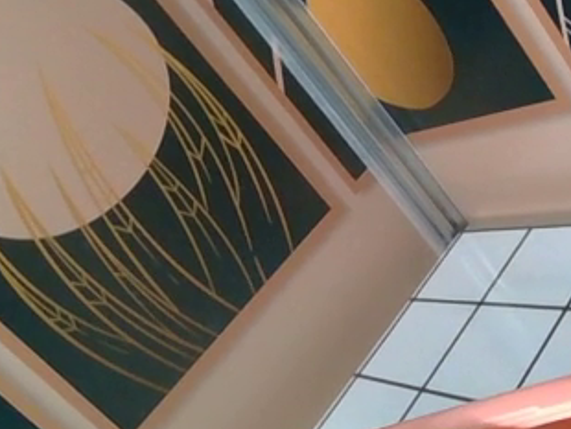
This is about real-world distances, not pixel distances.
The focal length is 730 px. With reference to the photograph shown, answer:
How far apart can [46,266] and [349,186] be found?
0.327 meters

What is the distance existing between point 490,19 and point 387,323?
366 mm

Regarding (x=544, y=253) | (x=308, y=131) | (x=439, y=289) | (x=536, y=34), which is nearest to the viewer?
(x=536, y=34)

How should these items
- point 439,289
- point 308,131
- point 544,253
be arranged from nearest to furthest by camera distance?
point 544,253 < point 439,289 < point 308,131

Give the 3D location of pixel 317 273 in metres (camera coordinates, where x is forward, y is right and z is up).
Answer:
(0.782, 0.036, -0.063)

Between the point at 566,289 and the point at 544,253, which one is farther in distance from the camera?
the point at 544,253

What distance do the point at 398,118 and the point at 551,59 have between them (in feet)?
0.742

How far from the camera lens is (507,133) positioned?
2.243 feet

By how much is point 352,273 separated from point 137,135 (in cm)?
27.4

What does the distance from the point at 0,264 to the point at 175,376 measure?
0.190m

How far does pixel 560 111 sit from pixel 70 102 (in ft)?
1.441

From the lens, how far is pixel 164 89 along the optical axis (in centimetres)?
71.8

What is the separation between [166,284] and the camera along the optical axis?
27.88 inches

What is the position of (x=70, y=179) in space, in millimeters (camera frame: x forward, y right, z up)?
(674, -193, 32)

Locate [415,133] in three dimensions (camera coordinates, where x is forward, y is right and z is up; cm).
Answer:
(78.5, 14.2, 8.8)

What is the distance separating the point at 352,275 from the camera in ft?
2.626

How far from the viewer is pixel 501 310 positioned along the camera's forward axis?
63.1cm

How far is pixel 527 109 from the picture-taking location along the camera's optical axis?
642mm

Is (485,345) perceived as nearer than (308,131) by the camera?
Yes

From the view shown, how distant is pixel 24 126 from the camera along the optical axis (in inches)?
25.91

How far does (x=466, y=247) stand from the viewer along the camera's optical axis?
755 millimetres

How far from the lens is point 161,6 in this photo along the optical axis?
72.0 centimetres

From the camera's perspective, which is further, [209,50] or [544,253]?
[209,50]
